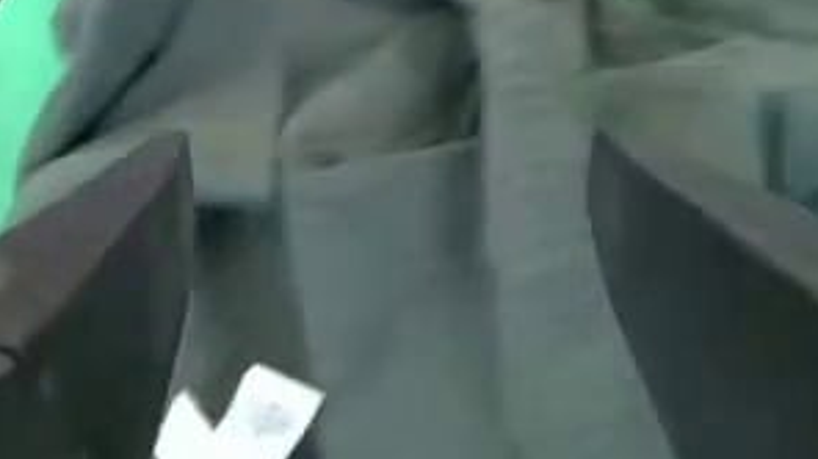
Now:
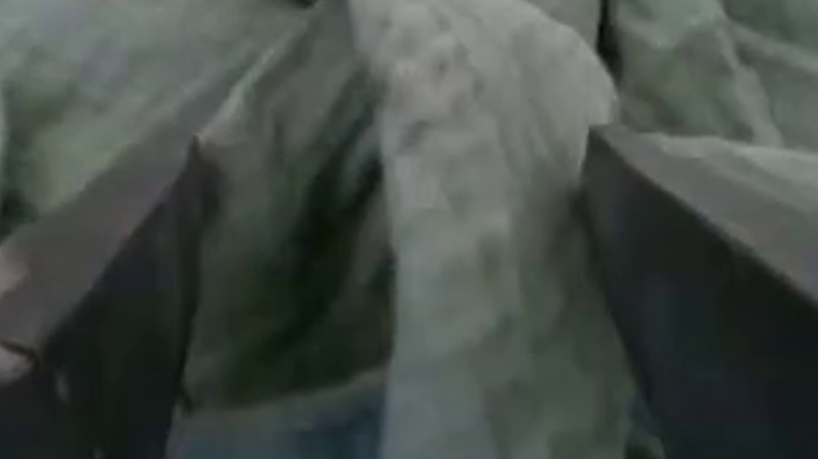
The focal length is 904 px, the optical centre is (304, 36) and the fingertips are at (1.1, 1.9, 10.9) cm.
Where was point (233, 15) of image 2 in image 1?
[386, 23]
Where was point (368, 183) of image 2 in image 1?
[467, 75]
